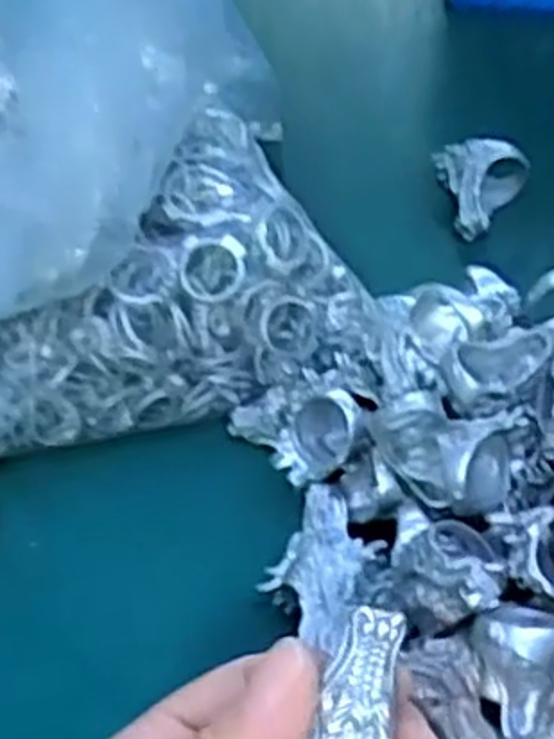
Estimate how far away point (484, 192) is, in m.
0.428
